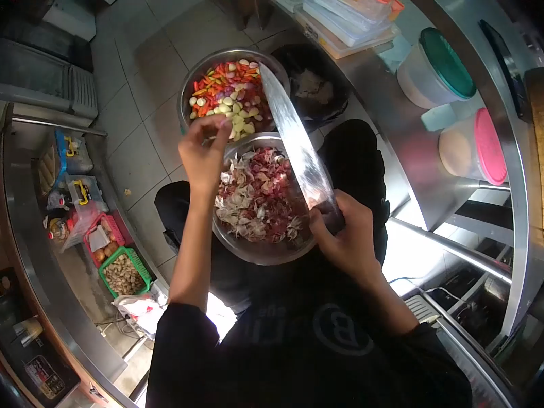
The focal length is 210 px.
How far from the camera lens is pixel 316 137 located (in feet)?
2.601

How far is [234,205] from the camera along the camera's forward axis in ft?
1.581

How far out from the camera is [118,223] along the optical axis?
3.005 feet

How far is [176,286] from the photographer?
0.326m

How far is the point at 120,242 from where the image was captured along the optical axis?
0.871 meters

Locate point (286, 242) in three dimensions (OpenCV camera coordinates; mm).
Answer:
(37, 98, 520)

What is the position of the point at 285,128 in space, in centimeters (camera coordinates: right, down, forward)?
(1.7, -9.4, 24.8)

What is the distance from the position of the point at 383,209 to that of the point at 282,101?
35.6cm

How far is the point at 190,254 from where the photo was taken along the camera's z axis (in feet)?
1.074

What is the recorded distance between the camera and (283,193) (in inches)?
20.01

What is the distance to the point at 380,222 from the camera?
445mm

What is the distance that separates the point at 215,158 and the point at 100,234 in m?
1.034

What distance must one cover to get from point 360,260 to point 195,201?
272mm

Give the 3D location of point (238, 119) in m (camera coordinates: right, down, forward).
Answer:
(-0.079, -0.200, 0.462)

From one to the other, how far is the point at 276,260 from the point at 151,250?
1002 millimetres

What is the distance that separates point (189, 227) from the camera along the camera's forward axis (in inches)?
12.92

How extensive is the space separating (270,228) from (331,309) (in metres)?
0.269
